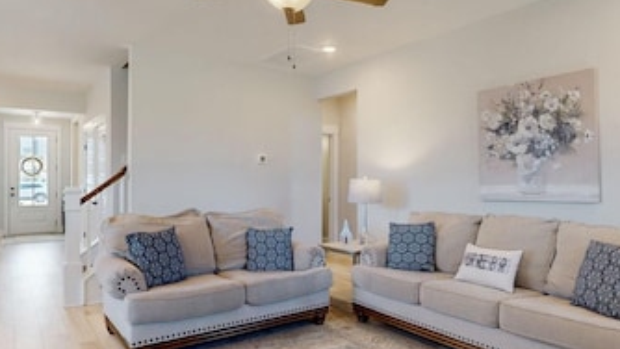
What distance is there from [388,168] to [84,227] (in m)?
3.18

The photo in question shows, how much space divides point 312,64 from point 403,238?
258 centimetres

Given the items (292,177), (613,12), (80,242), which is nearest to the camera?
(613,12)

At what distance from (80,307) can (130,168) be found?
1405 millimetres

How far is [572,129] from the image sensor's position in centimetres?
327

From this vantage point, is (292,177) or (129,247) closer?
(129,247)

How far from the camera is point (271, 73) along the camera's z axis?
5604 millimetres

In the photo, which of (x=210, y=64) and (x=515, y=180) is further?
(x=210, y=64)

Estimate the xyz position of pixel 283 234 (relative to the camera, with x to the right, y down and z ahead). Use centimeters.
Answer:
(-22, 53, 393)

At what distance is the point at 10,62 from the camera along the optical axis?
5.48 meters

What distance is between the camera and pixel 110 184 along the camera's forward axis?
4.65 metres

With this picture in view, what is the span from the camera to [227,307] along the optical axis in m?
3.30

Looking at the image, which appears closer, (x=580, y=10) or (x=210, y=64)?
(x=580, y=10)

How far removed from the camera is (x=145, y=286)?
3.17 metres

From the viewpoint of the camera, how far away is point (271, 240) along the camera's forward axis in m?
3.87

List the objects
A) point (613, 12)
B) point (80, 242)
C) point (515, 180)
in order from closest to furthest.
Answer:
point (613, 12) < point (515, 180) < point (80, 242)

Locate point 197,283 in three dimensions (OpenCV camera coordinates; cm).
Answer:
(-82, 81, 337)

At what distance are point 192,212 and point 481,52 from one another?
3.01 metres

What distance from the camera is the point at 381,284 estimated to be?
11.7ft

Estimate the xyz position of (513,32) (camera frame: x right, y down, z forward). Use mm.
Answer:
(1703, -1179, 3676)

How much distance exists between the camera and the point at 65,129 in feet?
30.8

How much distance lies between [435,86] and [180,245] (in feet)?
9.13

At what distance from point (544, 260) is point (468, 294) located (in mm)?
664
